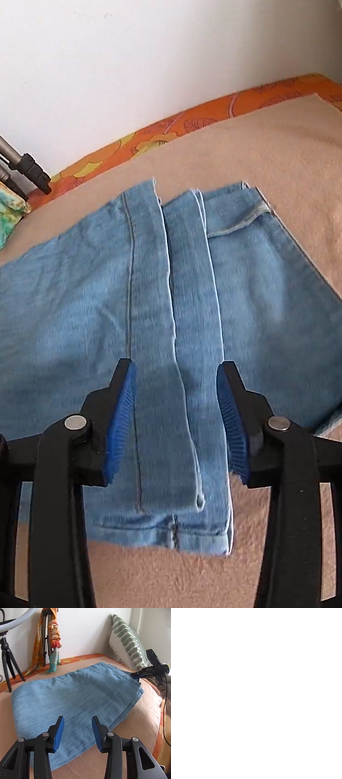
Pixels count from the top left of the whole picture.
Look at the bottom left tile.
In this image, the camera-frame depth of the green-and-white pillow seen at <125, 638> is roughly 52.5 centimetres.
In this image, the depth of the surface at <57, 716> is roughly 18.9 centimetres.
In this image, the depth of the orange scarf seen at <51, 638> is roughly 25.7 centimetres.
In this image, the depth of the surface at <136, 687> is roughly 29.0 centimetres.
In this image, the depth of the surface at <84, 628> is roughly 43.6 centimetres.
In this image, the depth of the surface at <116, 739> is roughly 6.5 centimetres.
